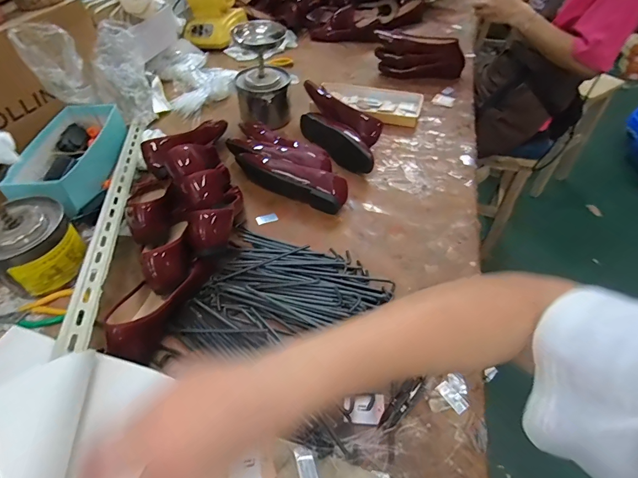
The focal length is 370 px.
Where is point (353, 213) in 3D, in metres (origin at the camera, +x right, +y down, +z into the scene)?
(0.069, -0.052, 0.760)

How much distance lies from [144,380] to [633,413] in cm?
47.7

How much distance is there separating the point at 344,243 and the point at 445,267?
18.2cm

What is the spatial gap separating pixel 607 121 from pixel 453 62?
3.816 ft

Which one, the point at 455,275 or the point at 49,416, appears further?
the point at 455,275

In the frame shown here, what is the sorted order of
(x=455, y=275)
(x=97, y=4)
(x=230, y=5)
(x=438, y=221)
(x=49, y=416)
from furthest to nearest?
1. (x=230, y=5)
2. (x=97, y=4)
3. (x=438, y=221)
4. (x=455, y=275)
5. (x=49, y=416)

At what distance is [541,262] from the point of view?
1.941m

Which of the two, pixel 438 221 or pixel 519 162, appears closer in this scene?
pixel 438 221

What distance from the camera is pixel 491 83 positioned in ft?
3.923

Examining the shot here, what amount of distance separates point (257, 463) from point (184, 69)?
3.385 feet

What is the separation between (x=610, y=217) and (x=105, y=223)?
2.208 m

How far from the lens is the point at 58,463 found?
1.133 feet

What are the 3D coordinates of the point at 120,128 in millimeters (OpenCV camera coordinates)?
(-466, -259, 842)

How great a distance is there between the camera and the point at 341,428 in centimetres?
45.3

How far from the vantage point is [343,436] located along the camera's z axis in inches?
17.66

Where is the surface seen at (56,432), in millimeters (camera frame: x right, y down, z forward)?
(-263, 193, 357)

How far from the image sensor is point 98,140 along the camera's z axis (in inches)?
30.32

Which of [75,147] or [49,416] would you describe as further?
[75,147]

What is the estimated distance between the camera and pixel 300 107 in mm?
1029

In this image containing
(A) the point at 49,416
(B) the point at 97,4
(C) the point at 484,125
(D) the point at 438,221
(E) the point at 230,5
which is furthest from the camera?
(E) the point at 230,5

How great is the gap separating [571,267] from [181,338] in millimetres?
2072

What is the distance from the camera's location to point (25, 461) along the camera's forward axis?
0.320m

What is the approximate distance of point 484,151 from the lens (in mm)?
1238
